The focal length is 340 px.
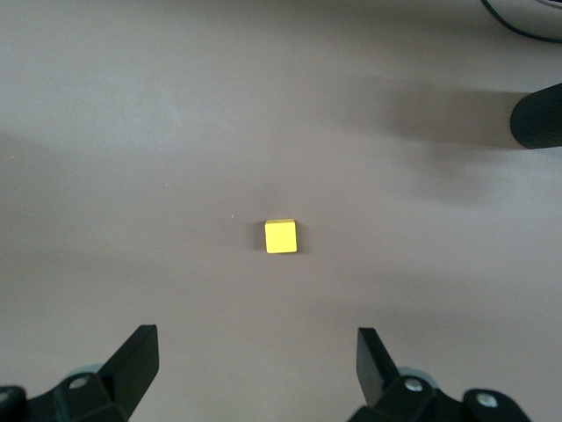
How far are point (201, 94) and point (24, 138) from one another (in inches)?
12.93

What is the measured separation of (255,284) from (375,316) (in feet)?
0.745

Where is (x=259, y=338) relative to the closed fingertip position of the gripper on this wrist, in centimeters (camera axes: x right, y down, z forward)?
(-3.3, 17.4, 46.9)

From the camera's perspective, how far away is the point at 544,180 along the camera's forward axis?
23.28 inches

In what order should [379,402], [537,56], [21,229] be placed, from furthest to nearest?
[21,229], [537,56], [379,402]

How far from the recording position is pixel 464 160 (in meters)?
0.590

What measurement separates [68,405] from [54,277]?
647 mm

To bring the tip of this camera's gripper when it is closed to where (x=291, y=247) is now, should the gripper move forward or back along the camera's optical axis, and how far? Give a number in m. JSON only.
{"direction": "forward", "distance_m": 0.402}

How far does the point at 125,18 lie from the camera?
0.574 metres

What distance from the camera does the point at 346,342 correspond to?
2.066 feet

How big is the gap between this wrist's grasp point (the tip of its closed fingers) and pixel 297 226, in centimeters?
44.8

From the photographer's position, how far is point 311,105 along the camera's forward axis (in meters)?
0.585

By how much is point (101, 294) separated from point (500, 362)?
0.755 meters

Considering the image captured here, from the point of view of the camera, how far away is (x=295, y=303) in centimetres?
62.4

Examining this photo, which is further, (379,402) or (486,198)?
(486,198)

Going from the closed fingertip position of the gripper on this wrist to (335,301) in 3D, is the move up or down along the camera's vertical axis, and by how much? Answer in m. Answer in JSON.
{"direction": "down", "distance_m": 0.104}

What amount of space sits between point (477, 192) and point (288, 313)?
1.316 feet

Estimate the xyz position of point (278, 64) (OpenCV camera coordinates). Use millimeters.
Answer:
(-8, -252, 578)

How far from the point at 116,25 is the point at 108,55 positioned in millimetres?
53

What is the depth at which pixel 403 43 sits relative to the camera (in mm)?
570

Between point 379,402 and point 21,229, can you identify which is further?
point 21,229

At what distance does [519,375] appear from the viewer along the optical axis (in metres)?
0.631

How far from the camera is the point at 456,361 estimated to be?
2.067 feet

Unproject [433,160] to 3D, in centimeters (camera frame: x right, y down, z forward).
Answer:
(26.2, -9.1, 59.1)

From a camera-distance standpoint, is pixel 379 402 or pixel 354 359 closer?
pixel 379 402

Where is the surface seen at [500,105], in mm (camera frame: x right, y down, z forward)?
(374, -183, 578)

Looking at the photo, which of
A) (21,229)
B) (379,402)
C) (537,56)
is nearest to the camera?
(379,402)
